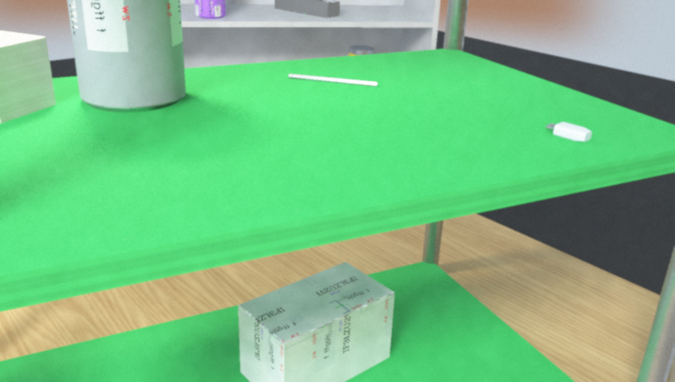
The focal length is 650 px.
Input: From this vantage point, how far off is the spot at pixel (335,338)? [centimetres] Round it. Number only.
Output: 55
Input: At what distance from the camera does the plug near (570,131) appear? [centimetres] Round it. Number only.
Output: 42
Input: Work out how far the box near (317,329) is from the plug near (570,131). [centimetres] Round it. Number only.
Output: 25
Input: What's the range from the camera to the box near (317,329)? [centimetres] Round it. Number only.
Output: 53
